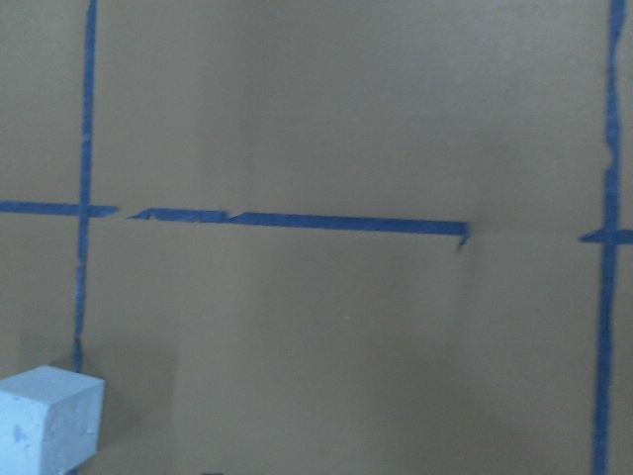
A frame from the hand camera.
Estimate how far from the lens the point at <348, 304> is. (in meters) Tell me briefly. Close to 0.337 m.
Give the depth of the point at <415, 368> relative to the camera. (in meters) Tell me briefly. 0.327 m, roughly.
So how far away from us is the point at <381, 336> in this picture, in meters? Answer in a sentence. The point at <381, 336> sits about 0.332 m away.
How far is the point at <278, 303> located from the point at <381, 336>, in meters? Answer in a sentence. The distance is about 0.081 m.
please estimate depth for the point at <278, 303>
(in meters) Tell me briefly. About 0.348 m from the camera.
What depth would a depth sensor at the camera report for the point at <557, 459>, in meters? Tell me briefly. About 0.309 m from the camera.
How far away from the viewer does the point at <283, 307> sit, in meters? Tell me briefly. 0.347 m or so.
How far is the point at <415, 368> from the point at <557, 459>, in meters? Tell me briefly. Best guess: 0.110 m.
